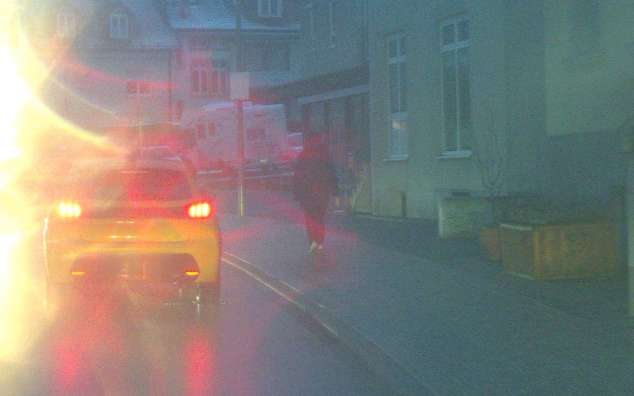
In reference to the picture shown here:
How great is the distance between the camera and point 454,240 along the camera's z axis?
25805mm

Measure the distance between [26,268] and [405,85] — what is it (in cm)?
1967

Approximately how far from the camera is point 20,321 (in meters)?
15.4

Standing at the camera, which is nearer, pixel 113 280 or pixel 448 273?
pixel 113 280

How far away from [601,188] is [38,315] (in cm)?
727

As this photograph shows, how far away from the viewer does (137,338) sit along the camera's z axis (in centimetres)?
1576

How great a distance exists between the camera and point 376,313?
1549 cm

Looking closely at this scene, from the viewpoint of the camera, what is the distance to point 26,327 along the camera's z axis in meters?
15.8

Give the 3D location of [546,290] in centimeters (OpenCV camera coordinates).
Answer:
(229, 92, 1732)

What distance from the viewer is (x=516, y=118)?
92.3ft

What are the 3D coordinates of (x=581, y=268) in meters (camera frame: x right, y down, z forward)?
(2.67, 0.71, 17.59)

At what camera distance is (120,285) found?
15755 millimetres

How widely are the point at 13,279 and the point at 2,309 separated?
31cm

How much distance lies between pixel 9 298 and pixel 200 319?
1.76 metres

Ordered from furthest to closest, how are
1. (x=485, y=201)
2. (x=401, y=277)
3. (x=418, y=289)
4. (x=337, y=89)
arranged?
(x=337, y=89) > (x=485, y=201) > (x=401, y=277) > (x=418, y=289)

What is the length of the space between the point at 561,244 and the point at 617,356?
591 cm

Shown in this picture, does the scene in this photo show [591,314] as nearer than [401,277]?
Yes

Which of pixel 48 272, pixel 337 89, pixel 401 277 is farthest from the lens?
pixel 337 89

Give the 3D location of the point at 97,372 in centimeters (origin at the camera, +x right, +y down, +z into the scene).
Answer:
(-201, 158, 1574)

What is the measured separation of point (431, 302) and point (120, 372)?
300 centimetres

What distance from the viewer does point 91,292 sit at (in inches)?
620

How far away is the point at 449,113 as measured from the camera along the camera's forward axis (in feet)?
103

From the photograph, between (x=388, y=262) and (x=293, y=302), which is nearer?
(x=293, y=302)
